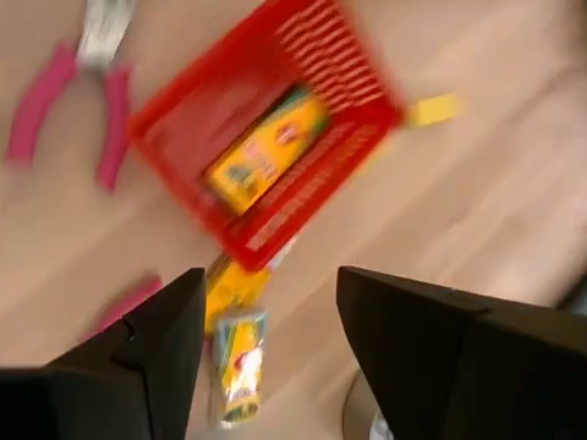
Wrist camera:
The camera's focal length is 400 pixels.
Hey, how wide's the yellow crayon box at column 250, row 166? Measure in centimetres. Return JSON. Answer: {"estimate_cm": 3.7}
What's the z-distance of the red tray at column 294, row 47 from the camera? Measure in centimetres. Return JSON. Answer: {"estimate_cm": 26.5}
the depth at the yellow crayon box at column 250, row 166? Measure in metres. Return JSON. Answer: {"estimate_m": 0.264}
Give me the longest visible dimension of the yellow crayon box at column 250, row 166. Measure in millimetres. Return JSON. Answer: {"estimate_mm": 99}
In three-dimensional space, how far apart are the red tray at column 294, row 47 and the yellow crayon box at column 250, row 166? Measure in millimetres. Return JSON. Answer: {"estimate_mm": 85}
